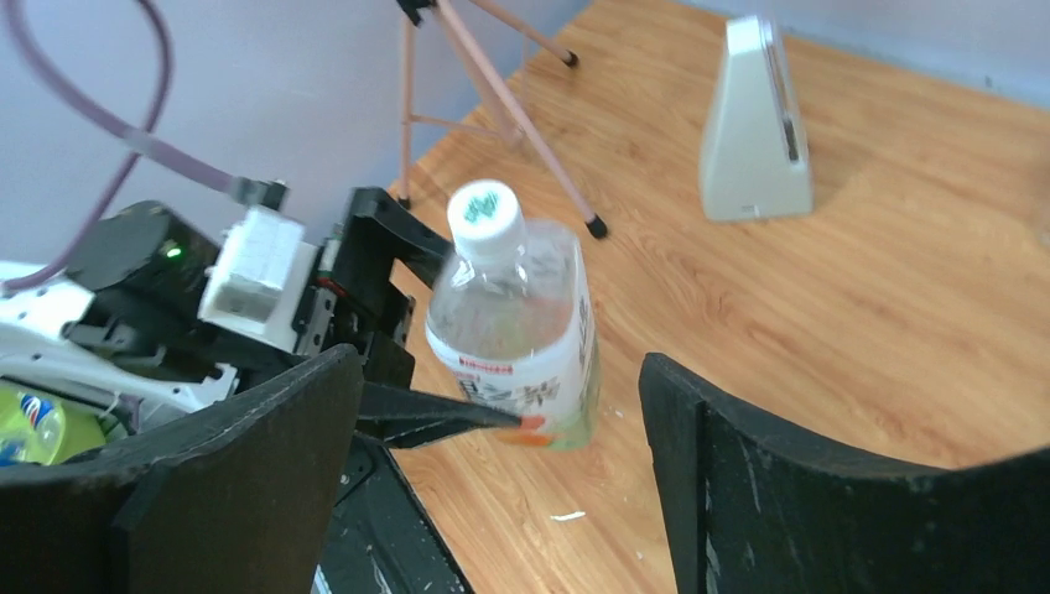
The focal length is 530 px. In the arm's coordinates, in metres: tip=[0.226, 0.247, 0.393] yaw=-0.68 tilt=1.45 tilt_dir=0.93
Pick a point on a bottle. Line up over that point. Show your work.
Bottle: at (511, 339)
Spot straight below the gripper: (674, 539)
Error right in the image ≈ -0.025 m
Error up in the image ≈ 0.045 m
Image right, in the arm's axes = (cos(yaw), sin(yaw)) = (cos(-0.68), sin(-0.68)) = (0.778, -0.629)
Image up, in the arm's axes = (-sin(yaw), cos(yaw)) = (0.629, 0.778)
Move = error right × image right + error up × image up = -0.025 × (0.778, -0.629) + 0.045 × (0.629, 0.778) = (0.009, 0.051) m
New position = tip + move = (0.226, 0.247) + (0.009, 0.051) = (0.235, 0.298) m
Length of the move = √(0.009² + 0.051²) = 0.052 m
Already lined up (within 0.02 m)? 0.052 ≥ 0.02, so no
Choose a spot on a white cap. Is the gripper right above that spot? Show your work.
White cap: at (487, 222)
Spot straight below the gripper: (674, 539)
Error right in the image ≈ -0.015 m
Error up in the image ≈ 0.069 m
Image right, in the arm's axes = (cos(yaw), sin(yaw)) = (cos(-0.68), sin(-0.68)) = (0.778, -0.629)
Image up, in the arm's axes = (-sin(yaw), cos(yaw)) = (0.629, 0.778)
Move = error right × image right + error up × image up = -0.015 × (0.778, -0.629) + 0.069 × (0.629, 0.778) = (0.032, 0.063) m
New position = tip + move = (0.226, 0.247) + (0.032, 0.063) = (0.258, 0.310) m
Length of the move = √(0.032² + 0.063²) = 0.071 m
Lined up (within 0.02 m)? 0.071 ≥ 0.02, so no
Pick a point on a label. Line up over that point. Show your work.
Label: at (538, 384)
Spot straight below the gripper: (674, 539)
Error right in the image ≈ -0.025 m
Error up in the image ≈ 0.038 m
Image right, in the arm's axes = (cos(yaw), sin(yaw)) = (cos(-0.68), sin(-0.68)) = (0.778, -0.629)
Image up, in the arm's axes = (-sin(yaw), cos(yaw)) = (0.629, 0.778)
Move = error right × image right + error up × image up = -0.025 × (0.778, -0.629) + 0.038 × (0.629, 0.778) = (0.004, 0.045) m
New position = tip + move = (0.226, 0.247) + (0.004, 0.045) = (0.230, 0.292) m
Length of the move = √(0.004² + 0.045²) = 0.045 m
Already lined up (within 0.02 m)? 0.045 ≥ 0.02, so no
